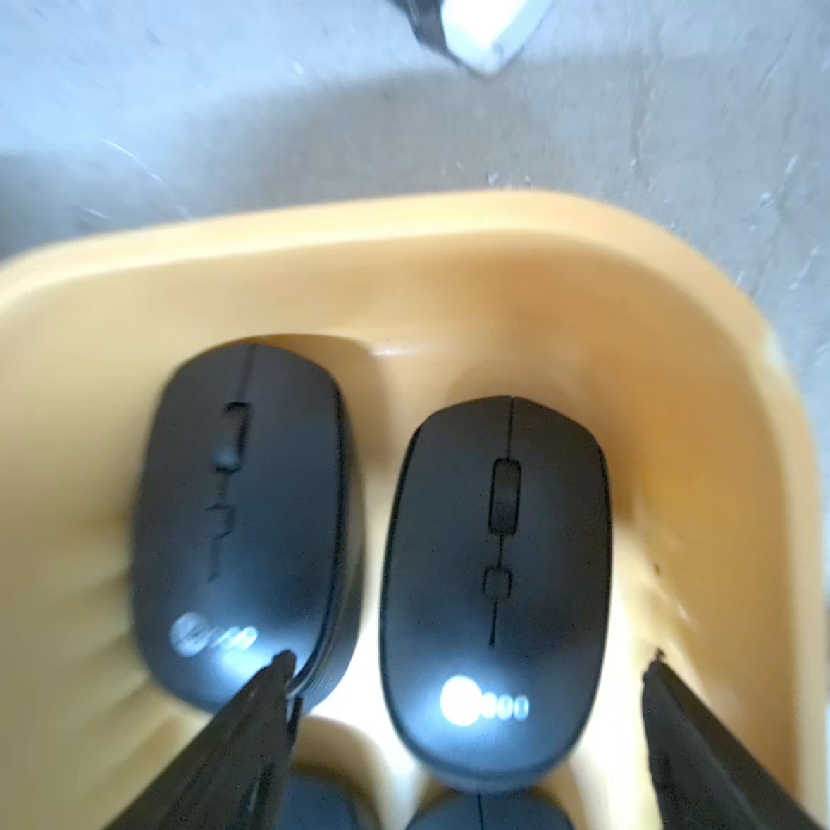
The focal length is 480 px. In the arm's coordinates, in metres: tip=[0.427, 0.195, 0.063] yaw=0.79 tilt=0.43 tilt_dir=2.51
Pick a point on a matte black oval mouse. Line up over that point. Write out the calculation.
Matte black oval mouse: pixel (470, 820)
Spot straight below the gripper: (466, 646)
Gap right in the picture ≈ 0.001 m
Gap up in the picture ≈ -0.052 m
Picture right, in the arm's axes = (cos(yaw), sin(yaw)) = (cos(0.79), sin(0.79)) = (0.704, 0.710)
Picture up, in the arm's axes = (-sin(yaw), cos(yaw)) = (-0.710, 0.704)
Move = gap right × picture right + gap up × picture up = 0.001 × (0.704, 0.710) + (-0.052) × (-0.710, 0.704) = (0.038, -0.036) m
Goal = tip + move = (0.427, 0.195) + (0.038, -0.036) = (0.465, 0.159) m
Length of the move = √(0.038² + (-0.036)²) = 0.052 m
Already lined up (within 0.02 m)? 0.052 ≥ 0.02, so no
